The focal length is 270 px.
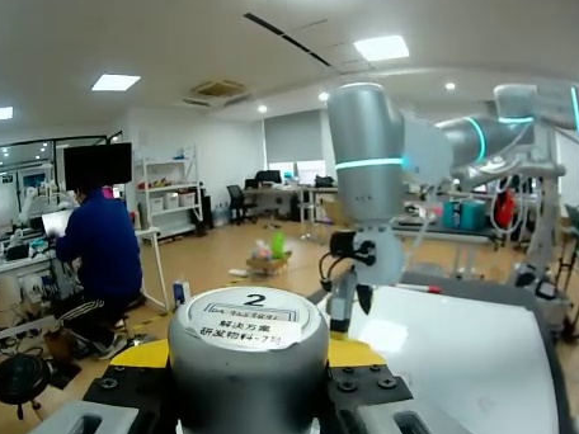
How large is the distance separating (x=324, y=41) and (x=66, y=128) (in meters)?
5.06

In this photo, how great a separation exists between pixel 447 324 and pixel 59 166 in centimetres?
596.6

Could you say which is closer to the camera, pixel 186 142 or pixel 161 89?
pixel 161 89

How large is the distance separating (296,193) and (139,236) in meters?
4.11

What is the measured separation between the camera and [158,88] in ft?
11.37

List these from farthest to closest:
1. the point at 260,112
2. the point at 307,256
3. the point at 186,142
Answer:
the point at 260,112 → the point at 186,142 → the point at 307,256

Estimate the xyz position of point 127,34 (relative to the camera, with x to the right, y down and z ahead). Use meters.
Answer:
(-1.509, -1.851, 1.840)

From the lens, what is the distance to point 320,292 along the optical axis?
735mm

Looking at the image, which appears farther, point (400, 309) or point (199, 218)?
point (199, 218)

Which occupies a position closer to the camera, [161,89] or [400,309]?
[400,309]

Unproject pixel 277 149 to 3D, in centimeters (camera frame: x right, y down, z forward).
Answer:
(-25.1, -154.1, 597.0)

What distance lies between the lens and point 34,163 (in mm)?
3376

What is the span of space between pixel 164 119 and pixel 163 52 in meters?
2.35

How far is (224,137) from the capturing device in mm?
5554

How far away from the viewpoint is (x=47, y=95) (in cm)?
238.3

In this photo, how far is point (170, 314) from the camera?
2009mm

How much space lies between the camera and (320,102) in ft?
16.42

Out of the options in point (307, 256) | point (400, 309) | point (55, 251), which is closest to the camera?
point (400, 309)

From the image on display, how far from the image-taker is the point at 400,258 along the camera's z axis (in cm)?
36.3

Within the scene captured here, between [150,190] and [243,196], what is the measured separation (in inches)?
85.28

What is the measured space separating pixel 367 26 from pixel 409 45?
0.72 metres

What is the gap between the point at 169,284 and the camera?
2590mm

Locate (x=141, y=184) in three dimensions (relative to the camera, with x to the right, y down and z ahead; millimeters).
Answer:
(-2587, -598, 4211)
